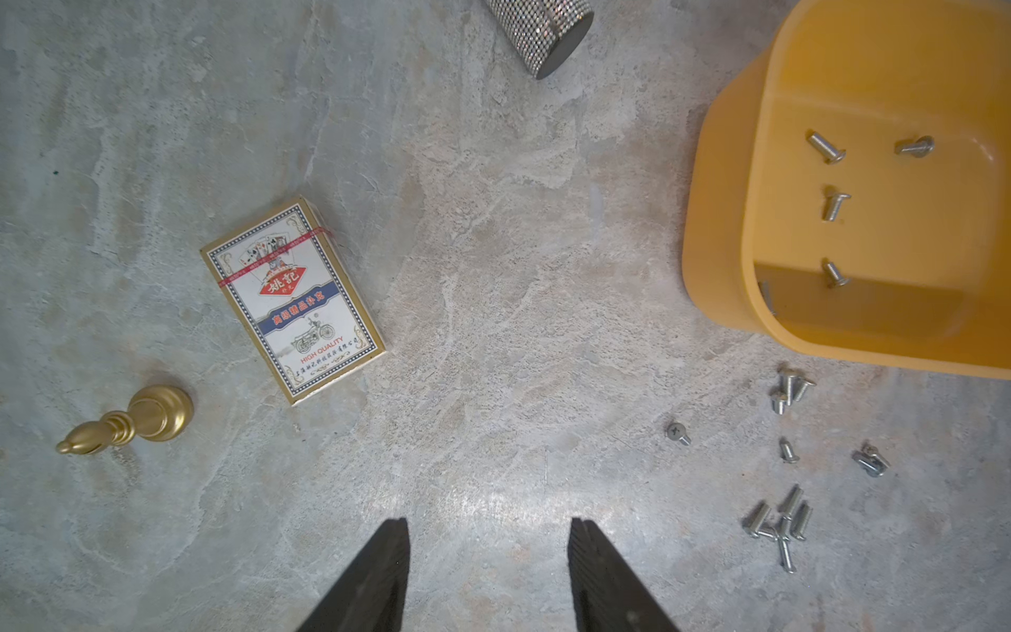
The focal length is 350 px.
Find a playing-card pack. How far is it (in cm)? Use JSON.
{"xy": [292, 297], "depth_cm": 18.2}
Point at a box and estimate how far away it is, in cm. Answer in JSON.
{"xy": [715, 219], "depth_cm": 18.2}
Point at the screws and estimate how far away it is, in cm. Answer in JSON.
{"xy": [782, 520], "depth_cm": 24.5}
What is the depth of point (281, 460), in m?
0.206
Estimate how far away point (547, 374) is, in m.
0.219
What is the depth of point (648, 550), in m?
0.236
